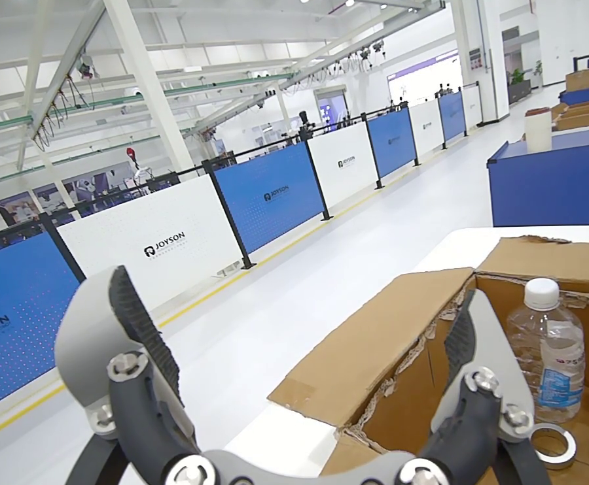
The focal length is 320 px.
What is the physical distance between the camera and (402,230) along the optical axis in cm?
301.1

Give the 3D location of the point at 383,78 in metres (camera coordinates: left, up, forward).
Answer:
(-2.448, 4.530, 8.964)

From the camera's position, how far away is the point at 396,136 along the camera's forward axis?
5.049m

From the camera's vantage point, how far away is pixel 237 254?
3.288m

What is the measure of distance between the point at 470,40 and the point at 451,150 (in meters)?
4.893

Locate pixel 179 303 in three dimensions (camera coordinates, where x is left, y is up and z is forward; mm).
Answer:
(1121, -596, 3039)

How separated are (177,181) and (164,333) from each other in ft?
4.597

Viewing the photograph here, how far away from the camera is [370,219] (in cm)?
364.0

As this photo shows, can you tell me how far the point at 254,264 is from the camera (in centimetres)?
344.8

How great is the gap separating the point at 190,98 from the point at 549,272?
8.517m

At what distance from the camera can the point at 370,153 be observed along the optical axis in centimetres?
449.4

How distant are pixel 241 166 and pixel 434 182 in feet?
8.924

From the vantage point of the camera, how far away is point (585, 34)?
9850 millimetres

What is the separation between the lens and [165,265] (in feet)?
9.436

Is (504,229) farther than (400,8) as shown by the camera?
No

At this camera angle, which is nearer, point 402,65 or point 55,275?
point 55,275

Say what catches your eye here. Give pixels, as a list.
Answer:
- metal ring [552, 446]

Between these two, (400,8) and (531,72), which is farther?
(531,72)
